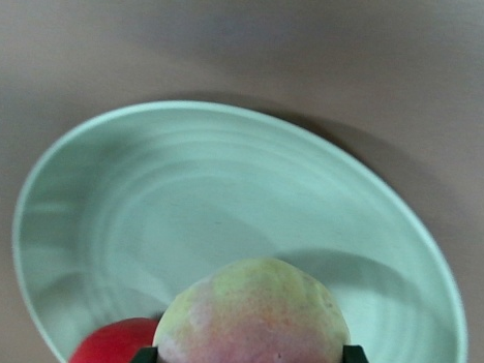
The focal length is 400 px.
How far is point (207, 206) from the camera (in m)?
0.190
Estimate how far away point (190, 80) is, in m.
0.170
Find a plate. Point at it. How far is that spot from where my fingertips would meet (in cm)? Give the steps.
Where the fingertips would meet: at (251, 362), depth ~ 16.4 cm
Plate: at (158, 193), depth ~ 19.3 cm
Forward = object depth - fingertip depth = 19.3 - 16.4 = 2.9 cm
Right of the fingertips ~ -4.7 cm
Down from the fingertips ~ -7.1 cm
Straight-line distance = sqrt(forward**2 + right**2 + down**2) = sqrt(2.9**2 + (-4.7)**2 + (-7.1)**2) = 9.0 cm
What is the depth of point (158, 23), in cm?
16.3
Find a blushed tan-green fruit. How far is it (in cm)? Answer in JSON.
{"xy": [250, 339], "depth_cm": 13.3}
